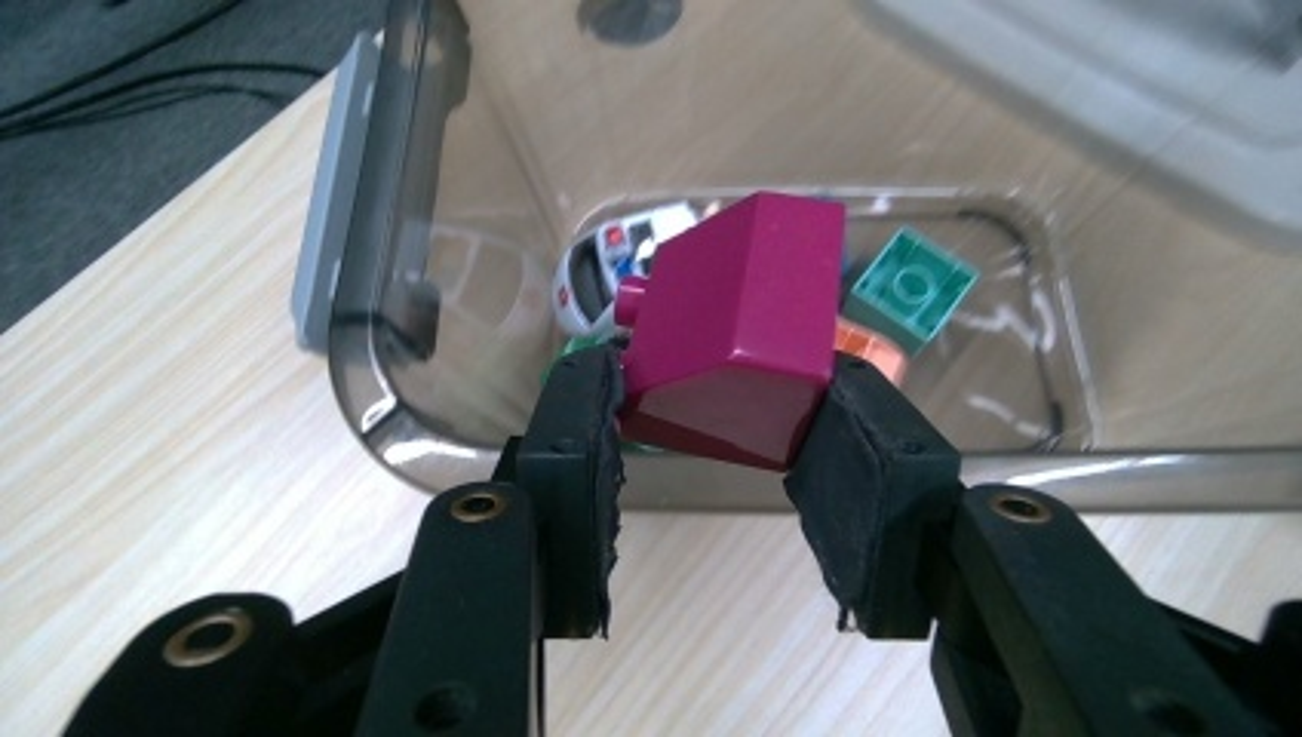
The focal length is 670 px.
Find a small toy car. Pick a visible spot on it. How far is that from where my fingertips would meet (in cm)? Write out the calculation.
Where the fingertips would meet: at (707, 412), depth ≈ 11.4 cm
Small toy car: at (612, 253), depth ≈ 23.0 cm
Forward = object depth - fingertip depth = 23.0 - 11.4 = 11.6 cm
Right of the fingertips ≈ -2.3 cm
Down from the fingertips ≈ -4.7 cm
Total distance = sqrt(forward^2 + right^2 + down^2) = sqrt(11.6^2 + (-2.3)^2 + (-4.7)^2) = 12.7 cm
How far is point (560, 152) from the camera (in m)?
0.294
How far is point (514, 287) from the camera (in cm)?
21.5
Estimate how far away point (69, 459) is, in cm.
26.2
